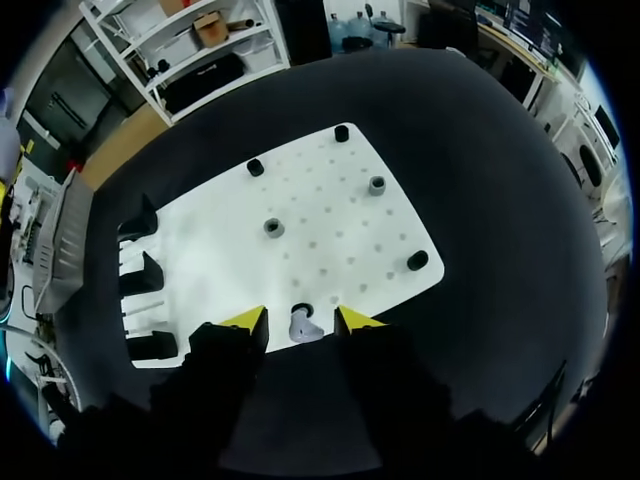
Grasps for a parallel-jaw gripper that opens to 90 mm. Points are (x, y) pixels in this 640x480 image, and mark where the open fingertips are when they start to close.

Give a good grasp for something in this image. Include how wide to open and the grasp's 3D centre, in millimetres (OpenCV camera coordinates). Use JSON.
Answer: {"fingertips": [[290, 349], [327, 303]], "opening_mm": 37, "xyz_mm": [0, 57, 119]}

